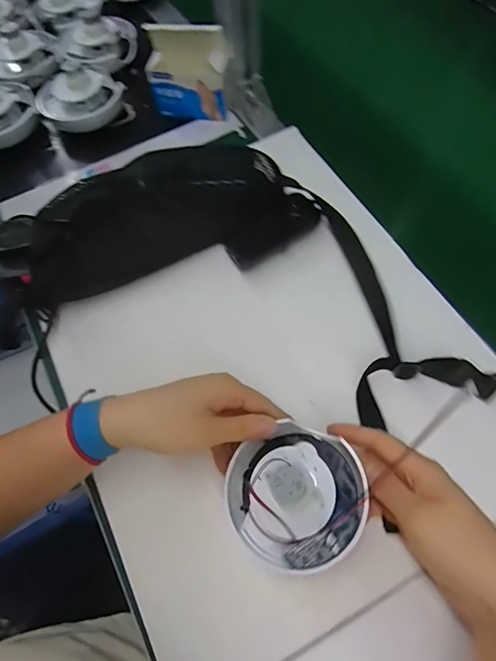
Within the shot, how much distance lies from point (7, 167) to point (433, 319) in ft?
1.91

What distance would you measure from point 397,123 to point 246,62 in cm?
32.5

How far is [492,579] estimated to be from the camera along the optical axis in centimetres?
25.9

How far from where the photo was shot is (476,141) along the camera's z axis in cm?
74.3

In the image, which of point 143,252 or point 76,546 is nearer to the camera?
point 143,252

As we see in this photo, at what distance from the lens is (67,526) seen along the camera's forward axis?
0.52 m

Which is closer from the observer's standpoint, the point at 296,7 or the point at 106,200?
the point at 106,200

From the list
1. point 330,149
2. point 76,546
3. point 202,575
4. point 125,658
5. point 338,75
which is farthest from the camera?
point 330,149

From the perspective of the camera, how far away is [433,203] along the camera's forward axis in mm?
798

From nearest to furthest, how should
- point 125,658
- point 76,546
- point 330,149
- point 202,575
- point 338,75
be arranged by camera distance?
point 125,658 → point 202,575 → point 76,546 → point 338,75 → point 330,149

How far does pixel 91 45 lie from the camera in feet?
1.98

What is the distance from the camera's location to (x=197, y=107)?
22.40 inches

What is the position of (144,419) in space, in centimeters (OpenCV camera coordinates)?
(-7.7, 6.6, 31.4)

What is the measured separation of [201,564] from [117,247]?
1.104ft

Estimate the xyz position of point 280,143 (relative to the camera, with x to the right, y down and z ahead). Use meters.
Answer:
(0.042, -0.238, 0.539)

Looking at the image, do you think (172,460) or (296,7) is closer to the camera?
(172,460)

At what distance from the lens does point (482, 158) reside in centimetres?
75.4

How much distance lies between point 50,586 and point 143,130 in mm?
585

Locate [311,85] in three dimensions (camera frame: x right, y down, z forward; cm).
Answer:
(9.7, -37.3, 64.7)

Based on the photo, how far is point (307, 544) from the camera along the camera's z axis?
311 millimetres

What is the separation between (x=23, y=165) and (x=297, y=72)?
413 mm

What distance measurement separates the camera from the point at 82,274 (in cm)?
44.6

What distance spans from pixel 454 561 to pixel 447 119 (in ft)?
2.36
